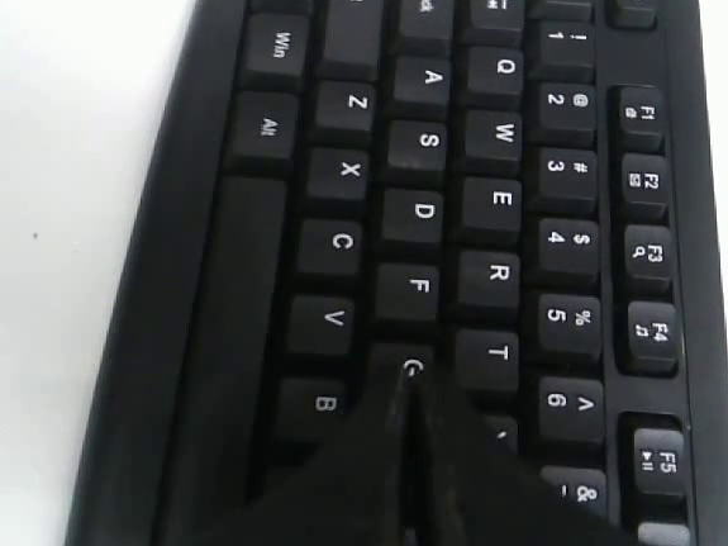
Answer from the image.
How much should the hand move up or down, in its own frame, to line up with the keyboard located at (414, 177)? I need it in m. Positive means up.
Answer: 0.040
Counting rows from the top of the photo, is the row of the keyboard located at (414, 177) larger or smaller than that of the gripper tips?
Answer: Smaller.
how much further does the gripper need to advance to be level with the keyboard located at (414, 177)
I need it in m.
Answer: 0.052
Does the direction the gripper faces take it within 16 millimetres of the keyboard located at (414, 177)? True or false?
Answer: False.
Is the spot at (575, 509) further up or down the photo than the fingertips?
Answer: Down.
